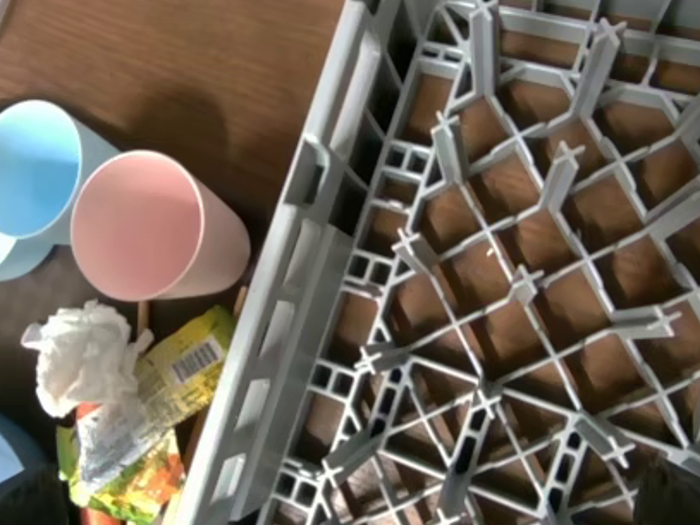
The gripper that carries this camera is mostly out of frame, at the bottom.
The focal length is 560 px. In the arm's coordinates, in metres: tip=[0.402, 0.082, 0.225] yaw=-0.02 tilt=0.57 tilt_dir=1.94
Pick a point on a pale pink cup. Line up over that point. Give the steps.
Pale pink cup: pixel (160, 245)
Going straight down, the gripper lands at: (448, 406)
Gap right in the image ≈ -0.161 m
Gap up in the image ≈ 0.091 m
Image right, in the arm's axes = (cos(yaw), sin(yaw)) = (cos(-0.02), sin(-0.02)) = (1.000, -0.020)
Image up, in the arm's axes = (-sin(yaw), cos(yaw)) = (0.020, 1.000)
Move = gap right * image right + gap up * image up = -0.161 * (1.000, -0.020) + 0.091 * (0.020, 1.000) = (-0.159, 0.094) m
Target = tip + move = (0.402, 0.082) + (-0.159, 0.094) = (0.243, 0.176) m
Length of the move = sqrt((-0.159)^2 + 0.094^2) = 0.185 m
Already lined up (within 0.02 m)? 0.185 >= 0.02, so no
